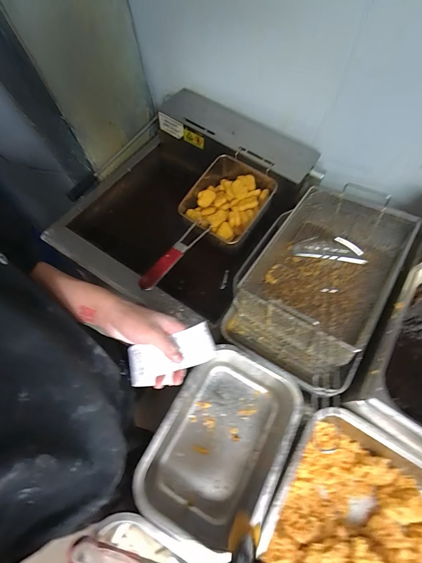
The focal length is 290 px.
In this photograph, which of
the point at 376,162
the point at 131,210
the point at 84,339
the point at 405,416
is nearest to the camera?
the point at 84,339

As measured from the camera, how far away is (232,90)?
2.736ft

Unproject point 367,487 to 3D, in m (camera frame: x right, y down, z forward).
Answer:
(0.311, 0.410, 0.585)

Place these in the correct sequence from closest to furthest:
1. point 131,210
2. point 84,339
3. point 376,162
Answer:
point 84,339 → point 376,162 → point 131,210

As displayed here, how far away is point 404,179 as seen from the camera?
0.78 m

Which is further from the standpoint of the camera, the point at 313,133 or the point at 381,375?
the point at 313,133

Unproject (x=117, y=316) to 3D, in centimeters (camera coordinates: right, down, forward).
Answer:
(-12.9, 4.9, 40.8)

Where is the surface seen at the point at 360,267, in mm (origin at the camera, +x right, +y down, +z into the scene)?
(358, -33, 705)

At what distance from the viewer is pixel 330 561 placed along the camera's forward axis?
1.596ft

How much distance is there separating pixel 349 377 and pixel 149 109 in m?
0.99

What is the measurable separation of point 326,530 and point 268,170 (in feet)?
2.58

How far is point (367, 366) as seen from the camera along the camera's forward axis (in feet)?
1.80

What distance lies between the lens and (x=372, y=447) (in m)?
0.59

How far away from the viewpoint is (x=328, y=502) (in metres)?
0.57

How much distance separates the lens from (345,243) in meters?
0.66

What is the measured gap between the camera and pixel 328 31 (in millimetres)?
440

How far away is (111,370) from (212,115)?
0.79 metres

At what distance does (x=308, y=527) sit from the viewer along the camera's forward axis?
530mm

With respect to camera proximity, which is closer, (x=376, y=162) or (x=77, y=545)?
(x=77, y=545)

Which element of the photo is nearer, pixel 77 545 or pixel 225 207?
pixel 77 545

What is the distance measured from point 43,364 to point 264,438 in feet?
1.59

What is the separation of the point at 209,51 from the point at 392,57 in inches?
20.44

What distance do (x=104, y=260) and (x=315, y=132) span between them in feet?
2.12
